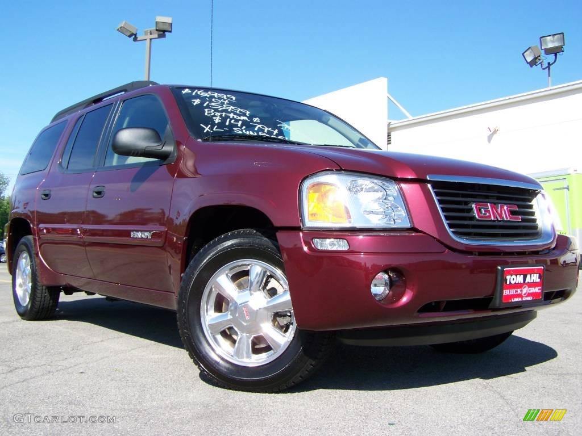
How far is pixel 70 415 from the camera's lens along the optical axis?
2.51 m

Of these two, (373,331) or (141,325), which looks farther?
(141,325)

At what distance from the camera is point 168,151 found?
3.34 meters

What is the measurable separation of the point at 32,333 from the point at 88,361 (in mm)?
1275

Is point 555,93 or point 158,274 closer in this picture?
point 158,274

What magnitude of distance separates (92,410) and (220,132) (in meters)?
1.70

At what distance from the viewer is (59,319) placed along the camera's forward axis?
5238 mm

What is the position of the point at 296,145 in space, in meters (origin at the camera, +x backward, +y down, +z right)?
(-3.11, -0.40, 0.03)

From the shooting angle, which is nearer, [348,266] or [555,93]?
[348,266]

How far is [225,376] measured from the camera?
2.79 m

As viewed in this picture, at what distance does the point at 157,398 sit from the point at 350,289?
111 cm

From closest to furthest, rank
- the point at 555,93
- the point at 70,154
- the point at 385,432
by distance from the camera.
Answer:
the point at 385,432 < the point at 70,154 < the point at 555,93

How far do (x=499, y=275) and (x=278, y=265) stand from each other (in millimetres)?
1036

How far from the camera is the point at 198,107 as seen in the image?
3.63m

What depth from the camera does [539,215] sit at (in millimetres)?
3176

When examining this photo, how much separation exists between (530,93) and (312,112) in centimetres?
1429

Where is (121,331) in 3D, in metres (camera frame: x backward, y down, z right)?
(-4.56, 0.92, -1.37)

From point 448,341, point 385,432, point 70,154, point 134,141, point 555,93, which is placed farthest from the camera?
point 555,93

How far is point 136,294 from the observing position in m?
3.65

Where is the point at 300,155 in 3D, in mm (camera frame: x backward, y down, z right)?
(-2707, -298, 45)

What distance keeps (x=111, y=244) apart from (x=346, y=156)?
6.19 feet

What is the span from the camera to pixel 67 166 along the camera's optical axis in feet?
15.4

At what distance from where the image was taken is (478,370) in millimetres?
3250
